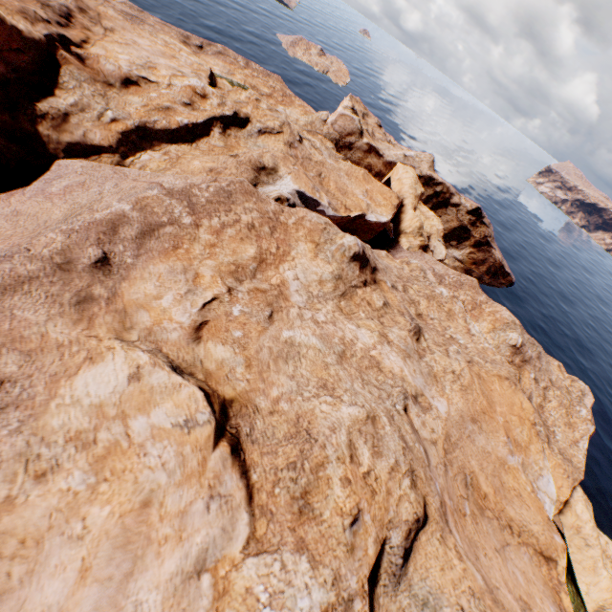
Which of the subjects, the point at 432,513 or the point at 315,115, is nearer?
the point at 432,513

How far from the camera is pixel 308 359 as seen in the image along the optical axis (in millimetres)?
19516

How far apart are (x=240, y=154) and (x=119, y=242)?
16801 millimetres

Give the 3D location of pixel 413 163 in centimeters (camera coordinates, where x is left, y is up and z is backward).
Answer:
(-2109, 2803, -6000)

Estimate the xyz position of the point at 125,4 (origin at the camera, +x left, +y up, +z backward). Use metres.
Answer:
(23.93, 40.05, -40.62)

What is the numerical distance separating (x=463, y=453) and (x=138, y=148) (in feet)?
117

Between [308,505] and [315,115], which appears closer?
[308,505]

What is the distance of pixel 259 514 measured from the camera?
13117 mm

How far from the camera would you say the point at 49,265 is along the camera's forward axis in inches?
593

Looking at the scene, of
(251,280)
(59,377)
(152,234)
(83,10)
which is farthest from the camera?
(83,10)

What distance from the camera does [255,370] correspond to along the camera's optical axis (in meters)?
17.5

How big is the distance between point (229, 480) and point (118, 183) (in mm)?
21290

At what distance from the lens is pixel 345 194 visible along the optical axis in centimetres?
4109

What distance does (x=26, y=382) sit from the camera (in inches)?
462

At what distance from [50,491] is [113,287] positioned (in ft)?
31.6

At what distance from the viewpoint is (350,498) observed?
1390 centimetres

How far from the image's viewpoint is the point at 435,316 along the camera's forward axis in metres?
31.1

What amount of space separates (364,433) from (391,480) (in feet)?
8.13

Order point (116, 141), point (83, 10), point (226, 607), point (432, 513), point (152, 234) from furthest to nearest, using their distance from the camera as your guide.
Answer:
point (83, 10) > point (116, 141) > point (152, 234) > point (432, 513) > point (226, 607)

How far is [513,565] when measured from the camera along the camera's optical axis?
17375 millimetres

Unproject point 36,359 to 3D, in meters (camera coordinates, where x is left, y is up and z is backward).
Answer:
(10.94, -2.16, -12.44)

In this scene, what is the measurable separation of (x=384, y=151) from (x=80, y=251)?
186 feet
